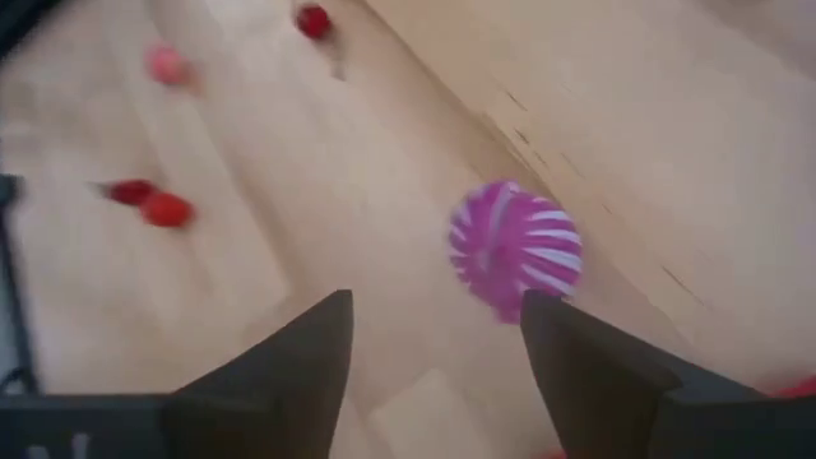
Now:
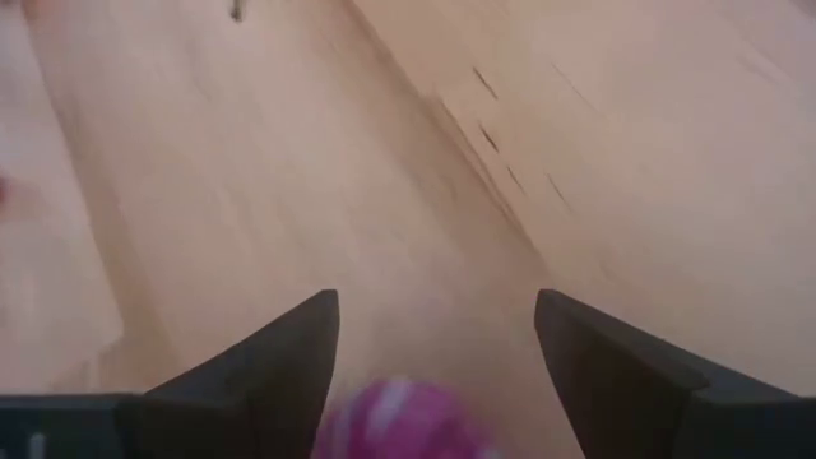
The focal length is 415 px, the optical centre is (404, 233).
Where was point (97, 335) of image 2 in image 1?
[271, 296]
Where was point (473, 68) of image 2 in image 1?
[507, 91]
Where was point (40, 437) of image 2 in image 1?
on the gripper
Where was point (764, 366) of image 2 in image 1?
[717, 258]
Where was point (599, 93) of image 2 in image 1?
[594, 98]
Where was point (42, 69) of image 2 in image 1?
[206, 128]
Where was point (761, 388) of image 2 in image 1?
on the gripper
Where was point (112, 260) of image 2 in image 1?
[274, 247]
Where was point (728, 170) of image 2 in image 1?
[685, 137]
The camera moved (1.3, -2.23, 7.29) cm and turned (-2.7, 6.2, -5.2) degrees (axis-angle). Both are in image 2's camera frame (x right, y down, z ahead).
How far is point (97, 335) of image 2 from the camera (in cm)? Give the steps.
Match in image 1: (271, 296)
Lens distortion: small
Without the rotation = (271, 296) rotated by (2.7, -6.2, 5.2) degrees = (216, 264)
Shift in x = 216 − 97 = 119 px
Pixels from centre = 216 − 404 = -188 px
Depth = (focal length × move right − pixels from centre × move ahead) ÷ shift = (415 × 1.3 − (-188) × 7.29) ÷ 119 = (539.5 − (-1370.52)) ÷ 119 = 1910.02 ÷ 119 = 16.1 cm
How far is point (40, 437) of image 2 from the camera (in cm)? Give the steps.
Match in image 1: it moves with the camera, so can't triangulate
Depth ≈ 3.5 cm
